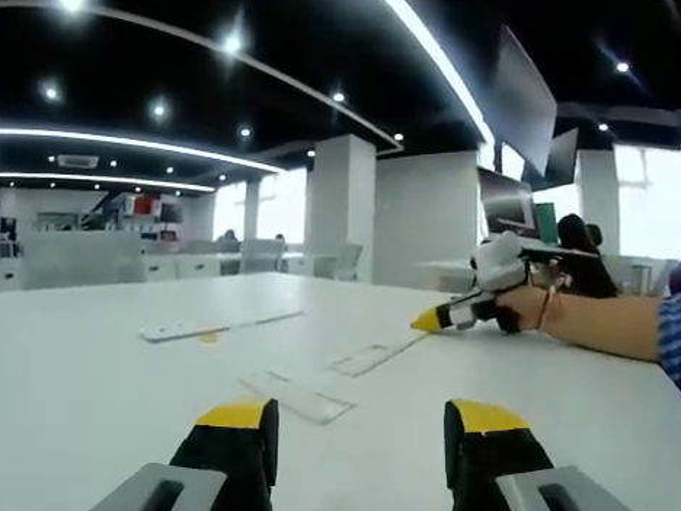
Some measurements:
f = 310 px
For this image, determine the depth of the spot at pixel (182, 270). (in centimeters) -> About 233.7 centimeters.
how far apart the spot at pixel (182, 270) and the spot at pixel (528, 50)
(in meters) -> About 3.765 meters.
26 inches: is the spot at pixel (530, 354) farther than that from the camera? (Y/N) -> N.
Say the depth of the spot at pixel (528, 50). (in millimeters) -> About 2079 millimeters.
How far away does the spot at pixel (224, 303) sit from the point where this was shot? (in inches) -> About 24.1 inches.
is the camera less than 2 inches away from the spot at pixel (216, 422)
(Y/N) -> N.
